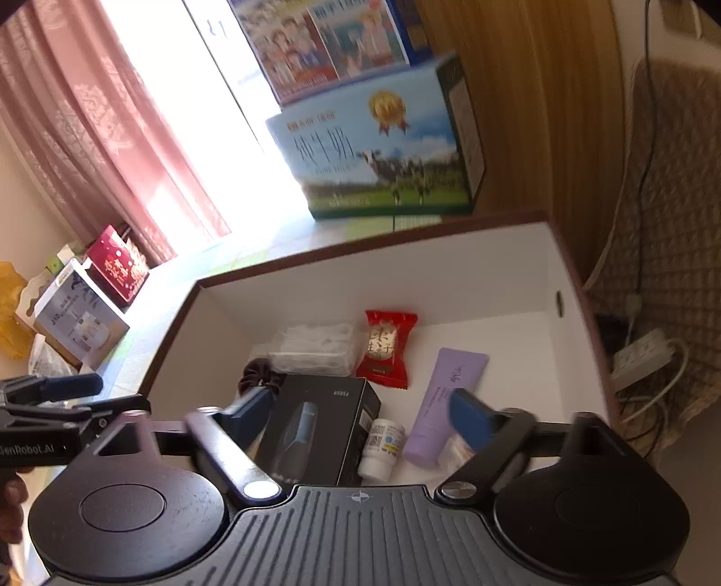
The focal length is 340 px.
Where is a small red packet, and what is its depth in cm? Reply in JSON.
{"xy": [381, 365], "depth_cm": 29.6}
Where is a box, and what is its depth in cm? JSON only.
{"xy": [389, 145], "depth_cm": 38.2}
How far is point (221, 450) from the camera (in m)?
0.07
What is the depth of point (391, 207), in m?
0.46
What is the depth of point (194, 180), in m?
1.32
